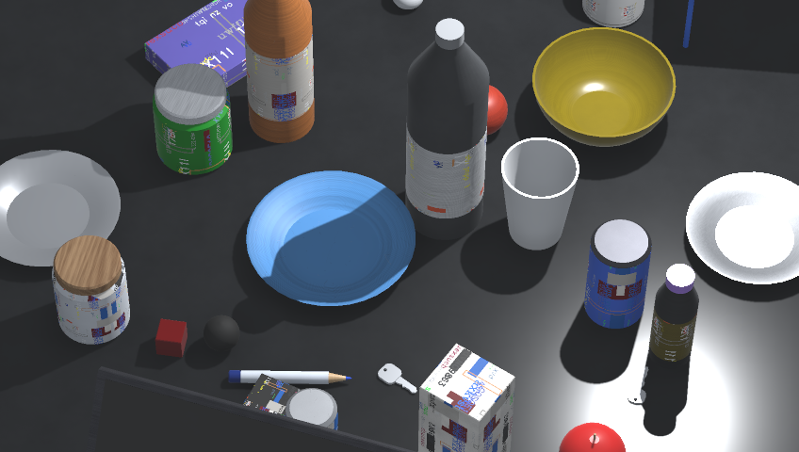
The surface at <205, 37> lies at a distance from the bottle seen at <447, 136> of about 0.4m.
The picture puts the plate seen at <747, 227> at a depth of 3.2m.
Relative to the camera, the bottle seen at <447, 136> sits at a depth of 3.1m.
Measured point to point, the jar seen at <90, 290> and the plate seen at <747, 227> are 0.7m apart.
In this image, the depth of the key seen at <395, 377> is roughly 3.1m.
